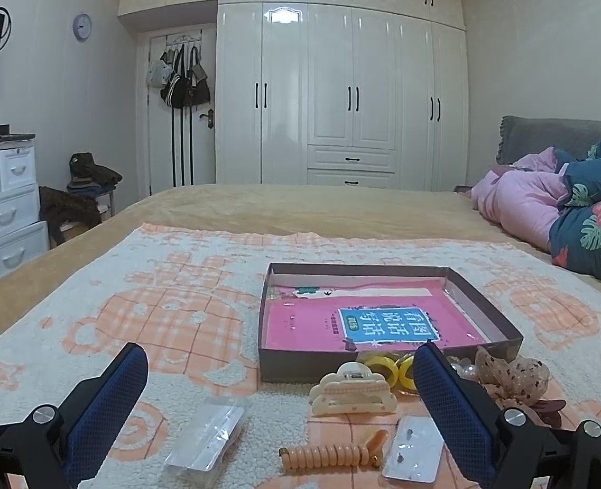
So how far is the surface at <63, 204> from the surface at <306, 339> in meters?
Approx. 1.60 meters.
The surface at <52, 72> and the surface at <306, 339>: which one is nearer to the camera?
The surface at <306, 339>.
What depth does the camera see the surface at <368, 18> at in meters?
Approx. 2.40 meters.
